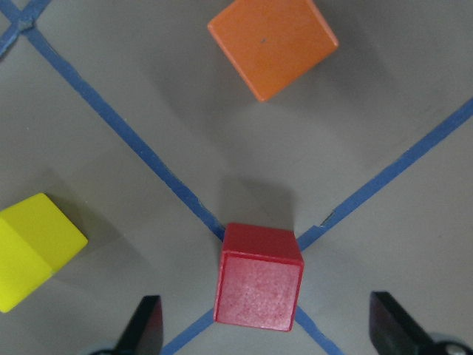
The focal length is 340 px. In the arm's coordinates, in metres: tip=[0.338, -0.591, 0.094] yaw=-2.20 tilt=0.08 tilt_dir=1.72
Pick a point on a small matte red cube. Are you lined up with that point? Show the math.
Small matte red cube: pixel (261, 262)
Spot straight below the gripper: (262, 263)
Gap right in the picture ≈ -0.001 m
Gap up in the picture ≈ 0.001 m
Picture right, in the arm's axes = (cos(yaw), sin(yaw)) = (cos(-2.20), sin(-2.20)) = (-0.589, -0.808)
Picture up, in the arm's axes = (-sin(yaw), cos(yaw)) = (0.808, -0.589)
Move = gap right × picture right + gap up × picture up = -0.001 × (-0.589, -0.808) + 0.001 × (0.808, -0.589) = (0.001, 0.000) m
New position = tip + move = (0.338, -0.591) + (0.001, 0.000) = (0.339, -0.591) m
Distance to move = √(0.001² + 0.000²) = 0.001 m
Lined up (within 0.02 m)? 0.001 < 0.02, so yes
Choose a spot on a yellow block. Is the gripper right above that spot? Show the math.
Yellow block: pixel (40, 239)
Spot straight below the gripper: (262, 263)
Gap right in the picture ≈ -0.140 m
Gap up in the picture ≈ 0.011 m
Picture right, in the arm's axes = (cos(yaw), sin(yaw)) = (cos(-2.20), sin(-2.20)) = (-0.589, -0.808)
Picture up, in the arm's axes = (-sin(yaw), cos(yaw)) = (0.808, -0.589)
Move = gap right × picture right + gap up × picture up = -0.140 × (-0.589, -0.808) + 0.011 × (0.808, -0.589) = (0.091, 0.107) m
New position = tip + move = (0.338, -0.591) + (0.091, 0.107) = (0.429, -0.484) m
Distance to move = √(0.091² + 0.107²) = 0.140 m
Lined up (within 0.02 m)? 0.140 ≥ 0.02, so no
